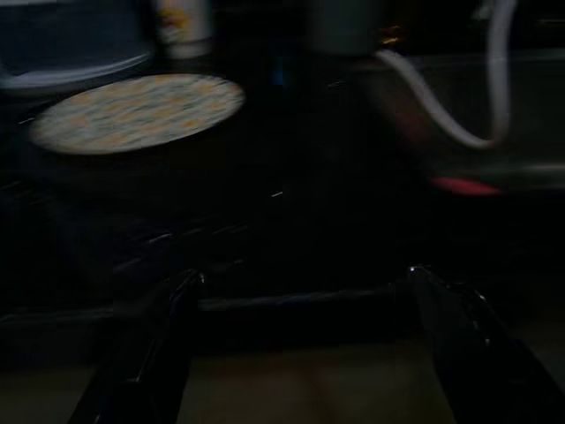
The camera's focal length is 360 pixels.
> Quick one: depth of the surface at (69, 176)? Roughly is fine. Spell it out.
eleven inches
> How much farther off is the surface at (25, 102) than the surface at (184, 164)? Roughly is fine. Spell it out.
five inches
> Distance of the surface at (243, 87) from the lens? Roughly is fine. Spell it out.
seventeen inches
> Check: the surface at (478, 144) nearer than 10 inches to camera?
nope
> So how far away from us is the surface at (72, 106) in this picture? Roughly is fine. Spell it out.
fifteen inches
